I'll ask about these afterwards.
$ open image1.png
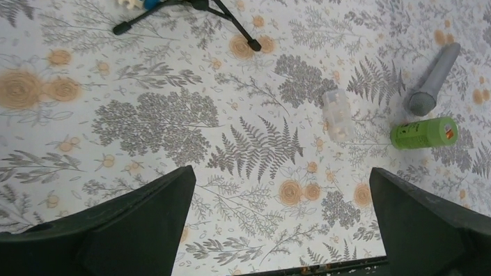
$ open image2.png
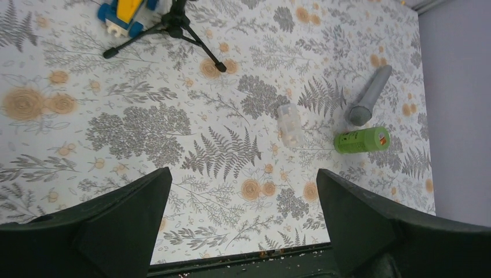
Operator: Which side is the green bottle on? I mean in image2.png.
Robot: right
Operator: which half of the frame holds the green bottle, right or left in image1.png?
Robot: right
